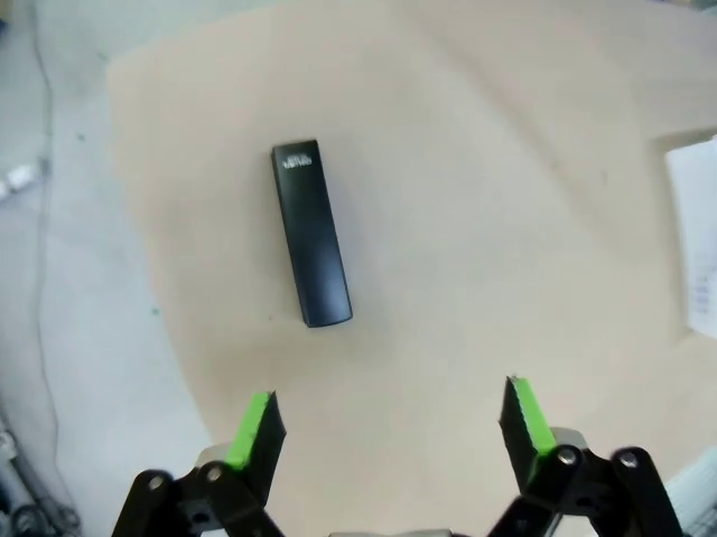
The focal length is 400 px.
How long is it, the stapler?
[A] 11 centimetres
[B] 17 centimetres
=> A
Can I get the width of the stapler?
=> 3 centimetres.
